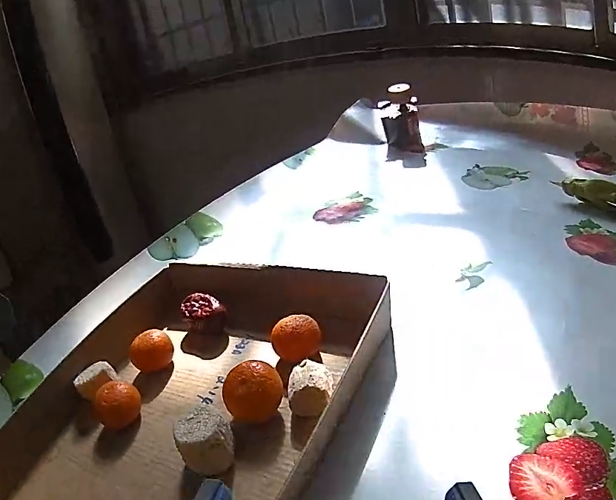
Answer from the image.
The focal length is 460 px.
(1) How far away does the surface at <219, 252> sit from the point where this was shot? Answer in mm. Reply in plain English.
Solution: The surface at <219, 252> appears at a camera distance of 470mm.
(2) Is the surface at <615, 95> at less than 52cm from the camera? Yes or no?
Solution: no
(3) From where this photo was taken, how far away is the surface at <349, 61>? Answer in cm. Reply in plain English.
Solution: The surface at <349, 61> lies at roughly 140.2cm from the camera.
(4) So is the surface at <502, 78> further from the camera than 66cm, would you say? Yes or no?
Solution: yes
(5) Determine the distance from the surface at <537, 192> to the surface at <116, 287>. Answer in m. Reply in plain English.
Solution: The Euclidean distance from the surface at <537, 192> to the surface at <116, 287> measures 0.462m.
